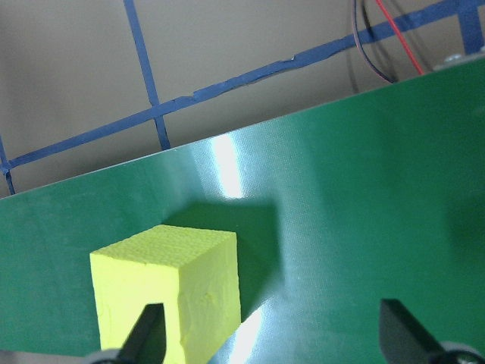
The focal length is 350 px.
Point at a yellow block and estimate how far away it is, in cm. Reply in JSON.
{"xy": [167, 291], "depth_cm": 18.0}
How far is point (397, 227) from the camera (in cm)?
17.9
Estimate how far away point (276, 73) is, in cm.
26.5
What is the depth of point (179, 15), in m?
0.29
